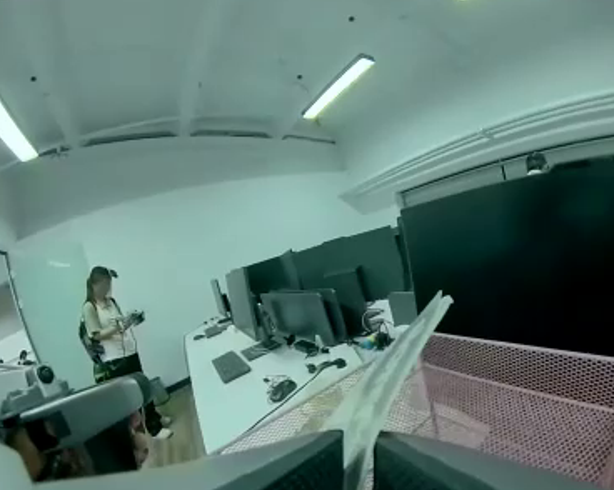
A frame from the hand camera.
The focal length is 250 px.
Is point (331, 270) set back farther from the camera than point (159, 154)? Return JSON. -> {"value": false}
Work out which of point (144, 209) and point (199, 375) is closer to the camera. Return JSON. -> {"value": "point (199, 375)"}
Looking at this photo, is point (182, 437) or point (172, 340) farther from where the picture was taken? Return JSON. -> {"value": "point (172, 340)"}
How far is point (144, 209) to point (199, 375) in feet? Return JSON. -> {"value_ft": 8.8}
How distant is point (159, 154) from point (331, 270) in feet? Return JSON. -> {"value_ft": 10.5}
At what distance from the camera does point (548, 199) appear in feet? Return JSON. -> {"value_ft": 0.6}
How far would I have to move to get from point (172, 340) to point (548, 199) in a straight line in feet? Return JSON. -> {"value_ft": 11.3}
